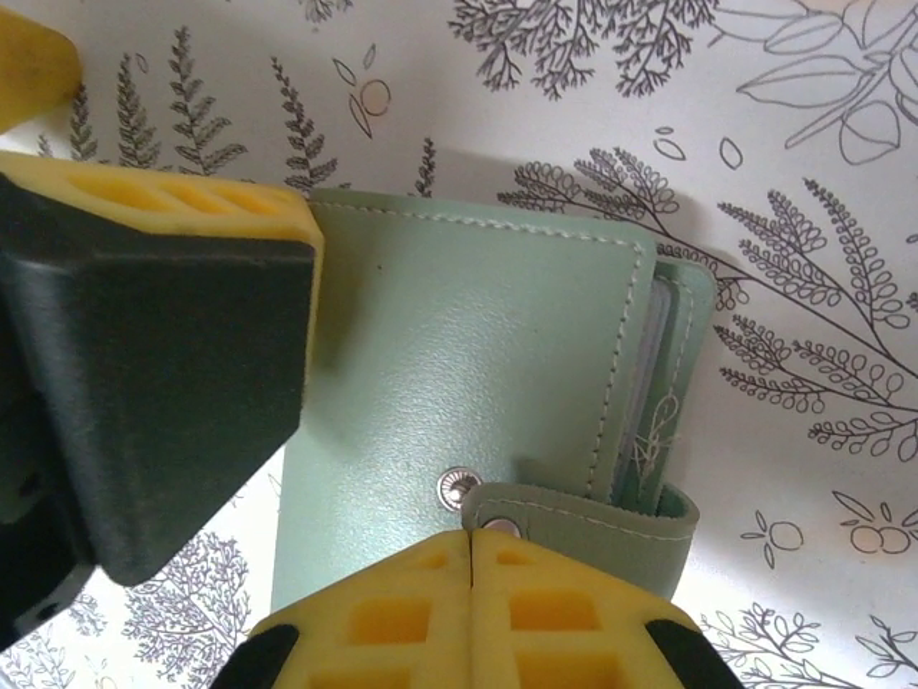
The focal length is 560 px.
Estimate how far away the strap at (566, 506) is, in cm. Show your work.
Real size ≈ 3.4 cm
Endpoints: (501, 484), (688, 549)
Size in pixels = sqrt((688 - 501)^2 + (549 - 484)^2) = 198 px
Depth = focal length * real size / size in pixels = 560 * 3.4 / 198 = 9.6 cm
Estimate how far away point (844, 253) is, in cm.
9.4
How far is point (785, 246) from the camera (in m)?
0.10
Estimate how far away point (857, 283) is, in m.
0.09
